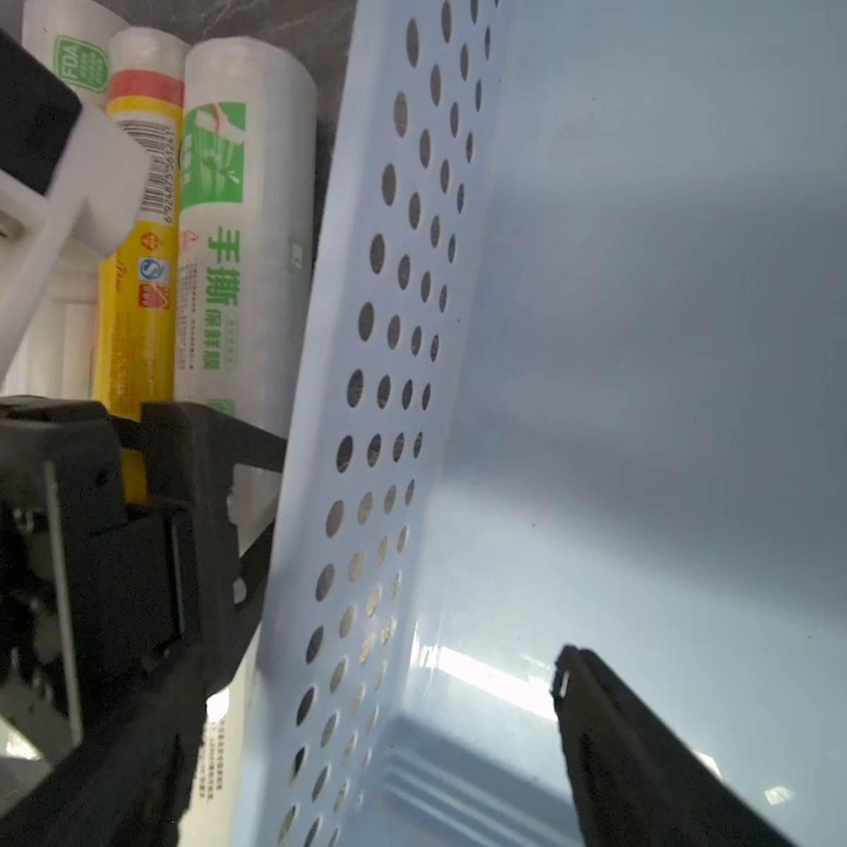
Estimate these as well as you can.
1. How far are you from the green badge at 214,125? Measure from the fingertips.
Straight-line range from the fingertips to the green badge at 214,125: 16.9 cm.
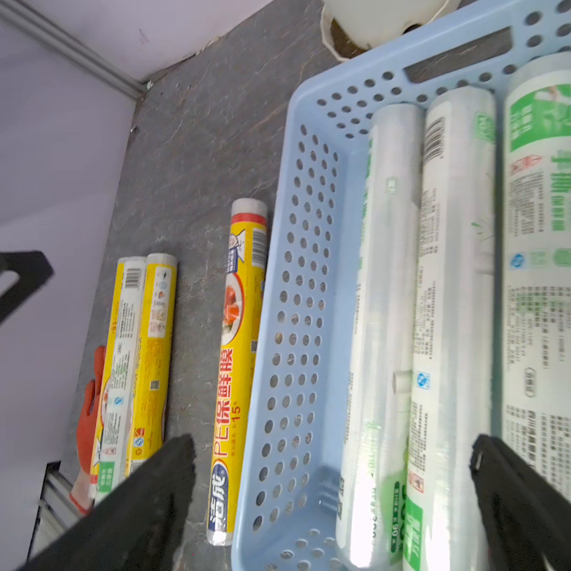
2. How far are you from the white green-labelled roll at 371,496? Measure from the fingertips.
Straight-line range from the fingertips to the white green-labelled roll at 371,496: 13.3 cm.
